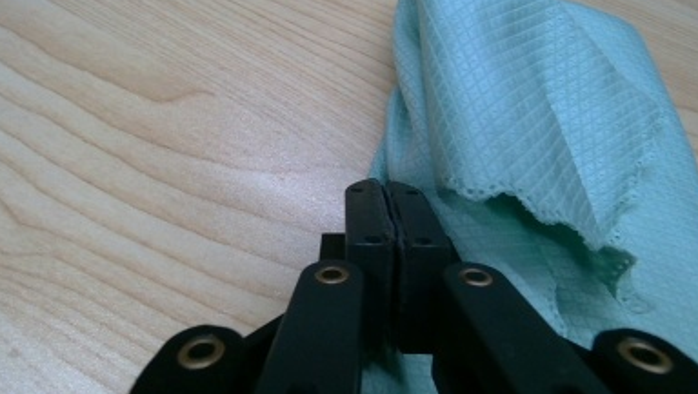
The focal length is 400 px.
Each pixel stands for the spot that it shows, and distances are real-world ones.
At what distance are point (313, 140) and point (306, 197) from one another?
2.1 cm

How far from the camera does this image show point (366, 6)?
160mm

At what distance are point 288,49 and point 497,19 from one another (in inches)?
3.08

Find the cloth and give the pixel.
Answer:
(546, 100)

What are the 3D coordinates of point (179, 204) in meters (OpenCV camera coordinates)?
(-0.050, 0.002, 0.116)

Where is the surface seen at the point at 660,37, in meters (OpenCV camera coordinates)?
(0.128, -0.066, 0.162)

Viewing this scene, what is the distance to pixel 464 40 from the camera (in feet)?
0.306

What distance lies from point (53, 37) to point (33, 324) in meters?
0.105

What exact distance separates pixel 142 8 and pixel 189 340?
0.145 meters

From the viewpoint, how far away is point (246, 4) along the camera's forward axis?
0.157 m

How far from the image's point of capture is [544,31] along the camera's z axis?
9.6 centimetres

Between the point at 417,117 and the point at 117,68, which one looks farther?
the point at 117,68

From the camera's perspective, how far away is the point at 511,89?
8.9cm

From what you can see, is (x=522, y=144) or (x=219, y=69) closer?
(x=522, y=144)

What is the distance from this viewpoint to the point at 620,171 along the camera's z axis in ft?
0.294

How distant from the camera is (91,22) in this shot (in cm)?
14.8

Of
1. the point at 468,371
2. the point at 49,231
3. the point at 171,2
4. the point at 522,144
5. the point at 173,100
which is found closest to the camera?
the point at 468,371

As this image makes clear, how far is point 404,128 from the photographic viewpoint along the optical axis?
0.117 metres
